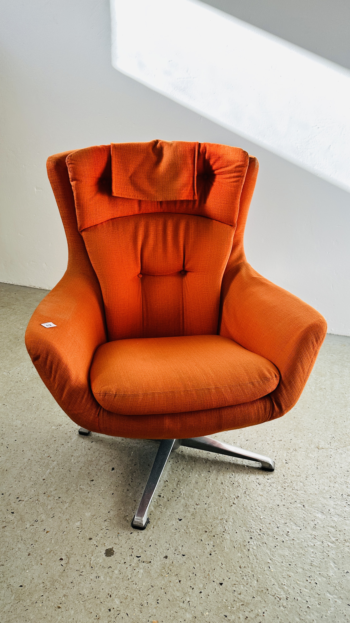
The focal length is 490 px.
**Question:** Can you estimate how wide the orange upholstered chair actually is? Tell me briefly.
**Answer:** Just about 0.75 meters.

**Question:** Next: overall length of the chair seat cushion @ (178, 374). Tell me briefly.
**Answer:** Estimated 0.46 meters.

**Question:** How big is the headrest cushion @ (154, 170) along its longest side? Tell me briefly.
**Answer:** Maybe 0.26 meters.

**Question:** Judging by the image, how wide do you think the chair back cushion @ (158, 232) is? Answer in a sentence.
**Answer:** It measures about 0.49 meters.

